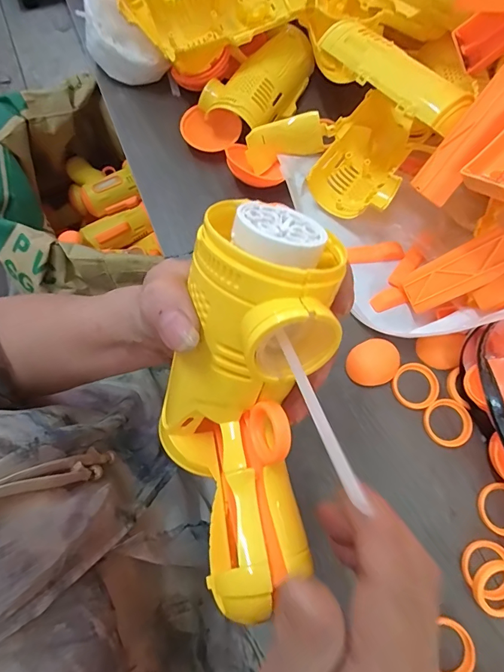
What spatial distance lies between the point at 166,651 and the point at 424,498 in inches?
8.08

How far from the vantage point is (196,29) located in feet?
1.127

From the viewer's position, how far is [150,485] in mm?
303

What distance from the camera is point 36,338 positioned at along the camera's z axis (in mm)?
264

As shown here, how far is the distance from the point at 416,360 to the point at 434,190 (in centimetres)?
12.8

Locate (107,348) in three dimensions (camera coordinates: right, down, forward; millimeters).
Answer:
(-93, 8, 249)

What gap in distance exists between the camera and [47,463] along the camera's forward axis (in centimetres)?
21.2

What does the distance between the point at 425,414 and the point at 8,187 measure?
0.570m

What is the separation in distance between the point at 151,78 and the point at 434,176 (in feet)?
0.934

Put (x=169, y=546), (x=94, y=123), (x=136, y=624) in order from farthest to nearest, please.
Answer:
(x=94, y=123) > (x=169, y=546) > (x=136, y=624)

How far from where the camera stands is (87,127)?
0.639 meters

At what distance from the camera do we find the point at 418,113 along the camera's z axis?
26.7 cm

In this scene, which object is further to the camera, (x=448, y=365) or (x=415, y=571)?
(x=448, y=365)

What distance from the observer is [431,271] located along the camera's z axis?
291 mm

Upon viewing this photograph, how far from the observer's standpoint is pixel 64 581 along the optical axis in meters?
0.193

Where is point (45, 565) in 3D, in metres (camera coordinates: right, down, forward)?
(-0.097, 0.108, 0.184)

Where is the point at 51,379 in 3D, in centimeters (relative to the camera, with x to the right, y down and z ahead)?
(-14.4, 3.1, 28.0)

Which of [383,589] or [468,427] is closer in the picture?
[383,589]

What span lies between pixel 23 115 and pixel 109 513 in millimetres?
592

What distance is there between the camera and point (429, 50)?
0.357m

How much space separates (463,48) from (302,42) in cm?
14.8

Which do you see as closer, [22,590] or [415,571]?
[415,571]

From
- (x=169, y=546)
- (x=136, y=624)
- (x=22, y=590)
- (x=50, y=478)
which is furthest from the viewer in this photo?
(x=169, y=546)
